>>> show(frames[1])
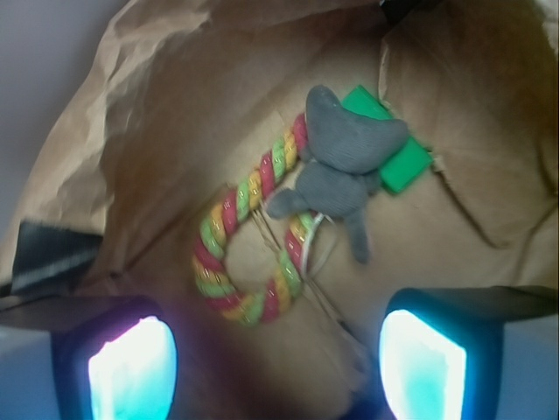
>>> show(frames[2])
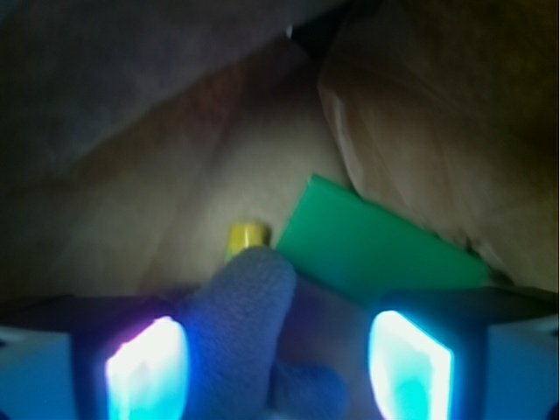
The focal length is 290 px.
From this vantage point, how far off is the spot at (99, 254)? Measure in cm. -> 8.6 centimetres
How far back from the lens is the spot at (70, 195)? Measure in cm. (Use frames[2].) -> 7.3 centimetres
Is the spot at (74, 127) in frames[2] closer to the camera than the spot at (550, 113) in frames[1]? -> yes
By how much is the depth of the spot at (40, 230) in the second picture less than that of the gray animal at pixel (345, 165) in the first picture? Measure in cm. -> 7.4 centimetres
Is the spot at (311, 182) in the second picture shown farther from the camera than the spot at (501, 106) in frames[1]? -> no
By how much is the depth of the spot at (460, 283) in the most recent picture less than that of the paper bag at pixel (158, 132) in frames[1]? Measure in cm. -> 6.6 centimetres
